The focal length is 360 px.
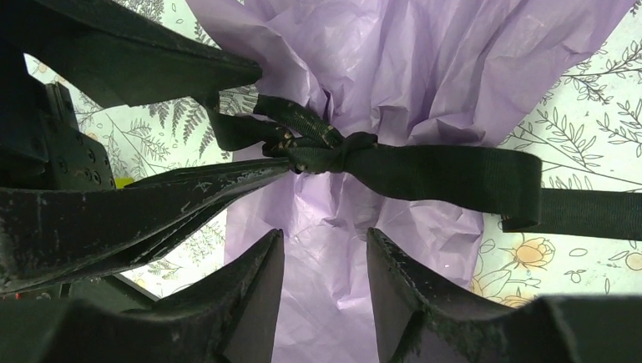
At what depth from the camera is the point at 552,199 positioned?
0.632 feet

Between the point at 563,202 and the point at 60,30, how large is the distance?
233mm

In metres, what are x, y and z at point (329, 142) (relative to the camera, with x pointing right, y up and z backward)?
(0.004, 0.018, -0.168)

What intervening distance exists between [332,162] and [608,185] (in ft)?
0.475

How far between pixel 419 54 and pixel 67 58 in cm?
14.2

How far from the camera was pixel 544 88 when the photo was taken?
150mm

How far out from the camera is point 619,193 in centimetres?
18.1

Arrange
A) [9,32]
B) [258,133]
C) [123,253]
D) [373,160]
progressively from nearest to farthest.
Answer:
[9,32], [123,253], [373,160], [258,133]

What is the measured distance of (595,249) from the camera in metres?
0.186

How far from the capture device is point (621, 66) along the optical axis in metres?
0.179

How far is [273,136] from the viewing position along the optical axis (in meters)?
0.181

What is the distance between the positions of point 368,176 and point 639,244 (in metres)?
0.147

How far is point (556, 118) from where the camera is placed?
0.190 meters

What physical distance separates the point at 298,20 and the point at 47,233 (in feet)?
0.552

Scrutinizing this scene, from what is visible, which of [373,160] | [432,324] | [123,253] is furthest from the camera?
[373,160]

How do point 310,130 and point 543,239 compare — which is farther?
point 543,239

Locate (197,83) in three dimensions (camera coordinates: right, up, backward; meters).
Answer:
(-0.056, 0.045, -0.166)

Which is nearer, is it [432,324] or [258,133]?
[432,324]

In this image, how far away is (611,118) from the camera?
181 millimetres

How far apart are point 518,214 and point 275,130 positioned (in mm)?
113

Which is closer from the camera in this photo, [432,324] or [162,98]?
[432,324]

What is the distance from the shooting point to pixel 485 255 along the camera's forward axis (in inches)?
8.15

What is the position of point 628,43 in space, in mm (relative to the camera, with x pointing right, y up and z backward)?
(153, 69, -178)
